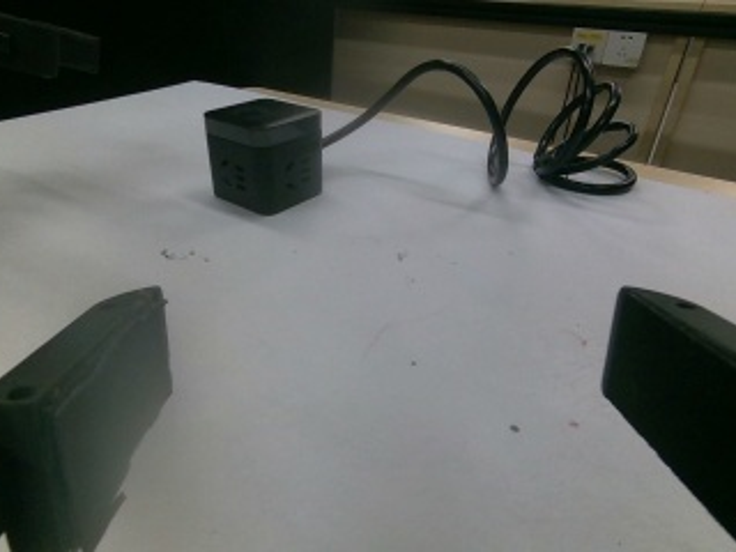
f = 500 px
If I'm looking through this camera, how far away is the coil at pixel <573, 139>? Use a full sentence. The distance between the lens and the coil at pixel <573, 139> is 13.7 in.
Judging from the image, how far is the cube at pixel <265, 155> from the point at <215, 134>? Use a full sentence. The Euclidean distance from the cube at pixel <265, 155> to the point at <215, 134> measures 1.7 in.
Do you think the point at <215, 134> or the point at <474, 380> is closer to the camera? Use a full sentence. When the point at <215, 134> and the point at <474, 380> are compared by distance to the camera, the closer is the point at <474, 380>.
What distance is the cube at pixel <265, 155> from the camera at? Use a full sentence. Along the camera's viewing axis, the cube at pixel <265, 155> is 11.8 in out.
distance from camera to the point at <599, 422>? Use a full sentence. The point at <599, 422> is at a depth of 7.3 in.
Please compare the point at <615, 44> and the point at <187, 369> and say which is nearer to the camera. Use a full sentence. Looking at the point at <615, 44> and the point at <187, 369>, the camera sits closer to the point at <187, 369>.
